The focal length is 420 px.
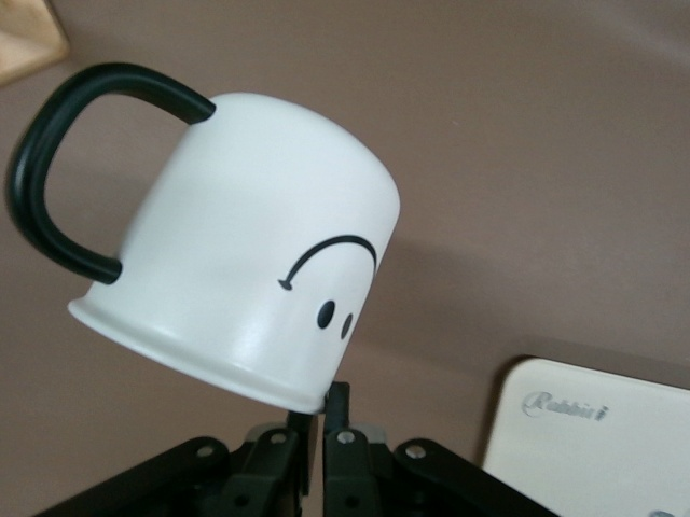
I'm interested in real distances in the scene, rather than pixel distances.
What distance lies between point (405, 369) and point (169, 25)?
406 mm

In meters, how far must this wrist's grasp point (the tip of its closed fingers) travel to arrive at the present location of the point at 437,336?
0.27

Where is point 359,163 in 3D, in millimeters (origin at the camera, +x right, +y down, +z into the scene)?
(3, -29, 123)

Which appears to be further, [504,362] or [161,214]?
[504,362]

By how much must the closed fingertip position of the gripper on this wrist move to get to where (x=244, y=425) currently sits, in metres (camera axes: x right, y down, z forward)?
(-0.094, 0.101, 0.252)

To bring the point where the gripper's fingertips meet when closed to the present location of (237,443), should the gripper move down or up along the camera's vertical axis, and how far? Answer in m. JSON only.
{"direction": "down", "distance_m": 0.119}

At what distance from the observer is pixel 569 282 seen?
16.47 inches

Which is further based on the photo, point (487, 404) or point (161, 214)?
point (487, 404)

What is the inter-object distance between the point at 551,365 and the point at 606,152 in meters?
0.22

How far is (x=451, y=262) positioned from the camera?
0.41 meters

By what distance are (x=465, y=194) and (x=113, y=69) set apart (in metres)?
0.36

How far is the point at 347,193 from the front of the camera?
0.12 meters

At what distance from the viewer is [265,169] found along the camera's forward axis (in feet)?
0.37

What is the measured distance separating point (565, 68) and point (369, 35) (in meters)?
0.20

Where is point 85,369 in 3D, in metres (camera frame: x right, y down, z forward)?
(-0.259, 0.106, 0.409)

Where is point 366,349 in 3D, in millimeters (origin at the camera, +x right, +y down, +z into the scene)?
(17, 86, 416)

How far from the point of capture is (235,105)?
0.12 m

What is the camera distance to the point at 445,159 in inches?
16.10

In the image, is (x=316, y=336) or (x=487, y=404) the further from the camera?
(x=487, y=404)

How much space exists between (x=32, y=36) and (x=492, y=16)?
43.3 centimetres

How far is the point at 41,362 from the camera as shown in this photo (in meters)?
0.41

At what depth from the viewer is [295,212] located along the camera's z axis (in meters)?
0.11

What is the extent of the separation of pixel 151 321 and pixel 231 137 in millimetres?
53

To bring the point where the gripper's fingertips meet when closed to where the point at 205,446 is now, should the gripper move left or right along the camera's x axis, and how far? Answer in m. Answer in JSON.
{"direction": "left", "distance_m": 0.028}

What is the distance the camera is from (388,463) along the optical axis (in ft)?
0.37
